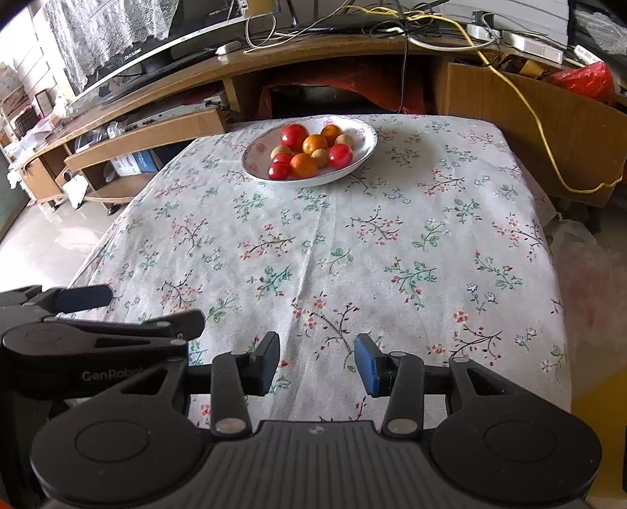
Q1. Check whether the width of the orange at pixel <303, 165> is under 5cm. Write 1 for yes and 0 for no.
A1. 1

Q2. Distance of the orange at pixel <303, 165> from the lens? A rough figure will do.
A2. About 33cm.

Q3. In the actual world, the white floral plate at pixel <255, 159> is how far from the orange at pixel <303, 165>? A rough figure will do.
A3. 9cm

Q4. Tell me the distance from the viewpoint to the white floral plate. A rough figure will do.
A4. Close to 38cm.

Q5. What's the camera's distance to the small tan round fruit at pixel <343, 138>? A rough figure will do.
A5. The small tan round fruit at pixel <343, 138> sits about 36cm away.

